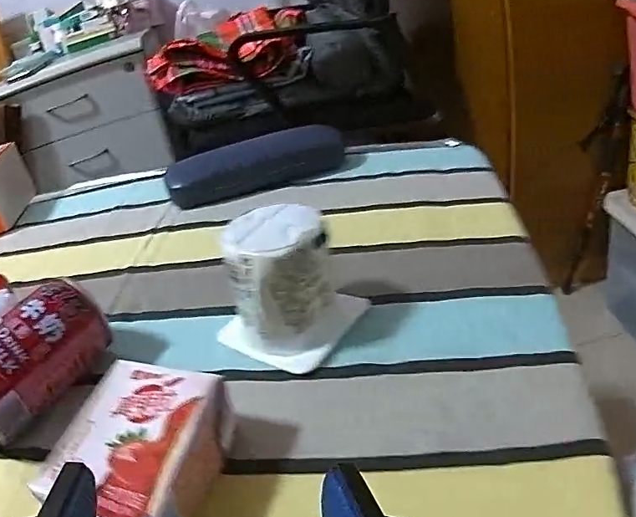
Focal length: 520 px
Q: Of the surface at <124, 306> and the surface at <475, 140>, is the latter farther from the camera?
A: yes
Q: distance from camera to the surface at <558, 504>?
A: 161 mm
Q: Quick one: depth of the surface at <524, 380>?
A: 213 mm
Q: Depth reading at the surface at <237, 27>?
A: 1068 mm
